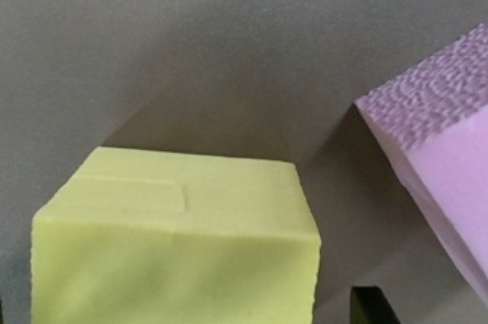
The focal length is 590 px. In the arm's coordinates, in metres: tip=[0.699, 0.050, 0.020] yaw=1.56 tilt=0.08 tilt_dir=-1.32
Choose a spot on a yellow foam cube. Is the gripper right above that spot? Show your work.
Yellow foam cube: at (176, 261)
Spot straight below the gripper: (177, 298)
Offset right in the image ≈ 0.005 m
Offset up in the image ≈ 0.027 m
Image right, in the arm's axes = (cos(yaw), sin(yaw)) = (cos(1.56), sin(1.56)) = (0.011, 1.000)
Image up, in the arm's axes = (-sin(yaw), cos(yaw)) = (-1.000, 0.011)
Move = offset right × image right + offset up × image up = 0.005 × (0.011, 1.000) + 0.027 × (-1.000, 0.011) = (-0.027, 0.005) m
Goal = tip + move = (0.699, 0.050) + (-0.027, 0.005) = (0.672, 0.055) m
Distance to move = √((-0.027)² + 0.005²) = 0.027 m
Lined up (within 0.02 m)? 0.027 ≥ 0.02, so no
